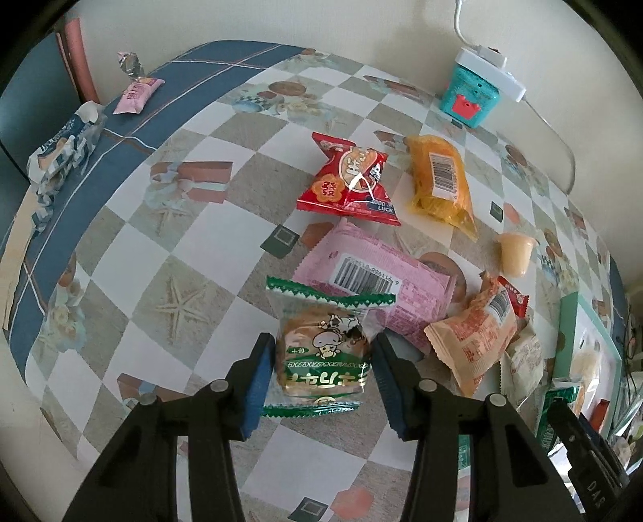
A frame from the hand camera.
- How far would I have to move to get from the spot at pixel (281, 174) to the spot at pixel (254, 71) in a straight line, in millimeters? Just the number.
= 246
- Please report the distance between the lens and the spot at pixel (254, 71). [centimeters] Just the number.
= 27.3
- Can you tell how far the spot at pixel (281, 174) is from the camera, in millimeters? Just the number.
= 201
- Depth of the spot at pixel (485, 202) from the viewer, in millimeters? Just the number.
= 228
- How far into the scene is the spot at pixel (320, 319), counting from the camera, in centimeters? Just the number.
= 11.0
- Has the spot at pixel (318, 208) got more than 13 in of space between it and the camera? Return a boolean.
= false
